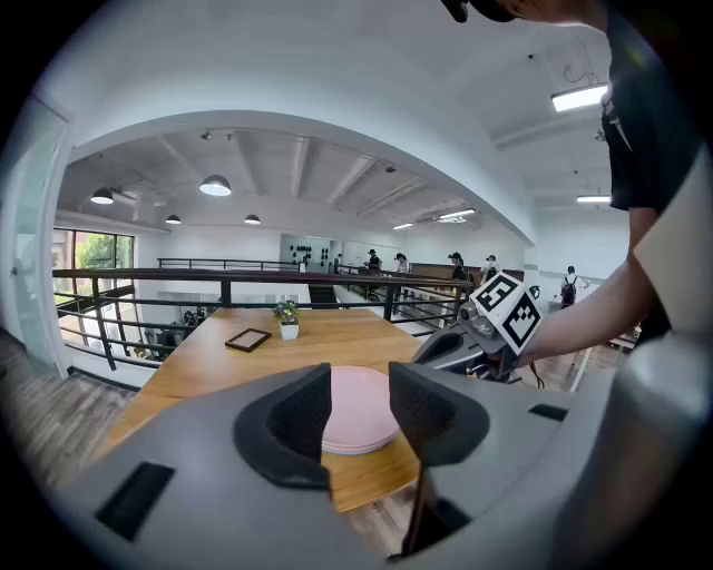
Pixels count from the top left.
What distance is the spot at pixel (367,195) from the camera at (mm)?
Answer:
5106 mm.
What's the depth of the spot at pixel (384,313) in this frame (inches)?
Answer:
57.3 in.
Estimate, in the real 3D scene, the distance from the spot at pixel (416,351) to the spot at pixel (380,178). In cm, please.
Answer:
457.0 cm.
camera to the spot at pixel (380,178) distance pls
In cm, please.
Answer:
399.9 cm.
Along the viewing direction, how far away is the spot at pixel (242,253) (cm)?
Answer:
504.2 cm.
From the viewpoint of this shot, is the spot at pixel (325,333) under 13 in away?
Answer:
No.
